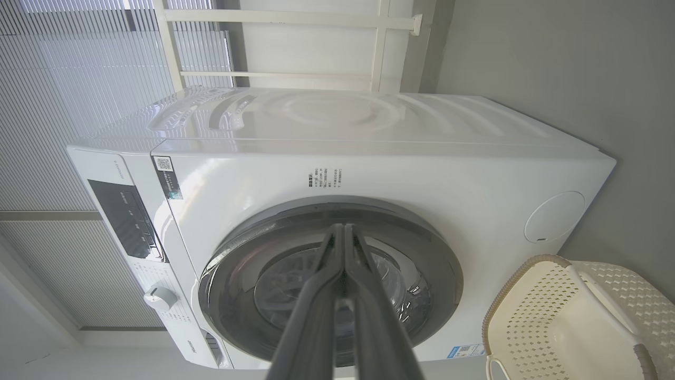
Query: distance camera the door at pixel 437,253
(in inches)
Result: About 15.2 in from the camera.
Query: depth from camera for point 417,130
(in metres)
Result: 0.427 m.
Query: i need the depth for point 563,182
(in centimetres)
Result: About 37.5 cm from the camera.
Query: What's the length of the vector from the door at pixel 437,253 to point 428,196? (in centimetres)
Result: Approximately 9.0 cm.
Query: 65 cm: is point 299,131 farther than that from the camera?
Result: no
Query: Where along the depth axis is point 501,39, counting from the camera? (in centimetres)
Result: The depth is 64.0 cm.
